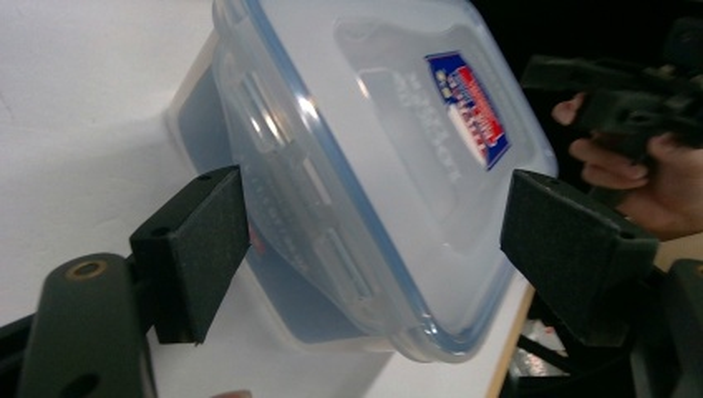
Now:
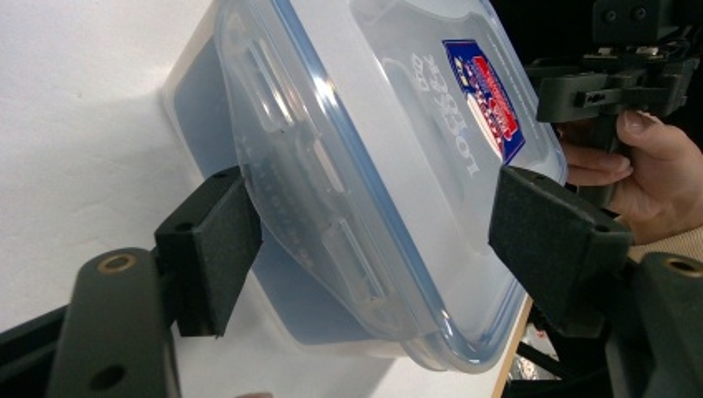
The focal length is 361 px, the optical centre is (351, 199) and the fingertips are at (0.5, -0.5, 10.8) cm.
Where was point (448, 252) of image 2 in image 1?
[429, 255]
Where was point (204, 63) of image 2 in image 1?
[205, 89]
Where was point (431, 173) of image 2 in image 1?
[411, 182]
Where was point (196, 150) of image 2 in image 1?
[200, 167]
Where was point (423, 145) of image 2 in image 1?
[404, 156]
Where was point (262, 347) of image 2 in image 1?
[266, 346]
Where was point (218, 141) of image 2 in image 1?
[218, 159]
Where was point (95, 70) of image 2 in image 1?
[106, 96]
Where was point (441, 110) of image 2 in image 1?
[423, 122]
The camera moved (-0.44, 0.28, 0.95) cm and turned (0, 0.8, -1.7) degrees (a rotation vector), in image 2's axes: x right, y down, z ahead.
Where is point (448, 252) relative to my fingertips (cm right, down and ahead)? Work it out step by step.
Match in image 1: (429, 255)
Lens distortion: small
Corrected for the turn = (429, 255) rotated by (0, -0.8, 1.7) degrees = (422, 257)
Shift in x = 422 - 448 = -26 px
Pixels from centre = 422 - 351 = 71 px
Depth = (focal length × move right - pixels from centre × move ahead) / shift = (361 × (-0.44) - 71 × 0.95) / (-26) = (-158.84 - 67.45) / (-26) = -226.29 / (-26) = 8.7 cm
Right of the camera = (x - centre x) × depth / focal length = (448 - 351) × 8.7 / 361 = 2.3 cm
Down from the camera = (y - centre y) × depth / focal length = (252 - 199) × 8.7 / 361 = 1.3 cm
Offset = (right, down, depth) - fingertips = (2.3, 1.3, 8.7) - (0.5, -0.5, 10.8) = (1.8, 1.8, -2.1) cm
Between the fingers? maybe
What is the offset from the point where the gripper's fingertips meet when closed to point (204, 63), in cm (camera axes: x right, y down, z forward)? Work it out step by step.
Match in image 1: (205, 89)
Lens distortion: small
Corrected for the turn = (205, 89) rotated by (0, -0.8, 1.7) degrees = (202, 84)
Shift in y = 84 - 63 = 21 px
Pixels from centre = 84 - 199 = -115 px
Depth = (focal length × move down - pixels from centre × move ahead) / shift = (361 × 0.28 - (-115) × 0.95) / 21 = (101.08 - (-109.25)) / 21 = 210.33 / 21 = 10.0 cm
Right of the camera = (x - centre x) × depth / focal length = (204 - 351) × 10.0 / 361 = -4.1 cm
Down from the camera = (y - centre y) × depth / focal length = (63 - 199) × 10.0 / 361 = -3.8 cm
Offset = (right, down, depth) - fingertips = (-4.1, -3.8, 10.0) - (0.5, -0.5, 10.8) = (-4.6, -3.3, -0.8) cm
Between the fingers? no
